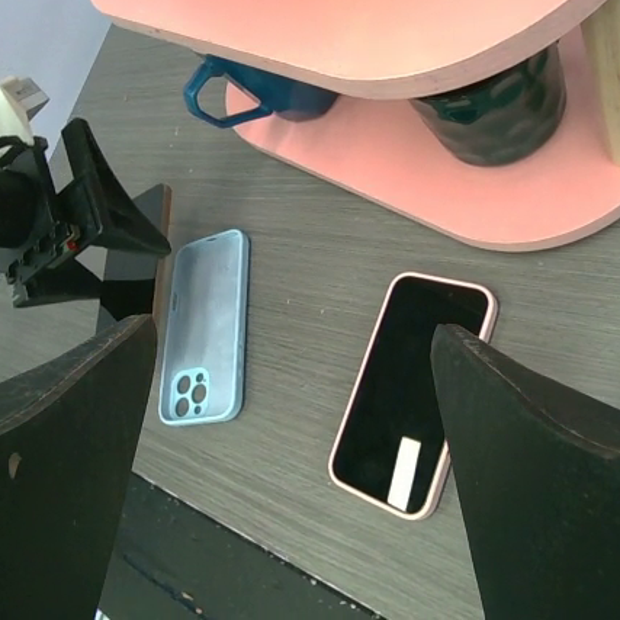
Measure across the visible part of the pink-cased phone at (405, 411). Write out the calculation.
Real size ≈ 15.0 cm
Edge pixels: (376, 505), (447, 279)
Size in the image = √((447 - 376)² + (505 - 279)²) = 237 px
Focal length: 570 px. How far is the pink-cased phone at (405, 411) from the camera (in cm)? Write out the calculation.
Distance = focal length · real size / size in the image = 570 · 15.0 / 237 = 36.1 cm
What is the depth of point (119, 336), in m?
0.129
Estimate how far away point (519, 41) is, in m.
0.197
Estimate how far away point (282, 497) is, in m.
0.398
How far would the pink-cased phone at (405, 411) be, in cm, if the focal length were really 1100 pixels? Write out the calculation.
Distance = focal length · real size / size in the image = 1100 · 15.0 / 237 = 69.6 cm
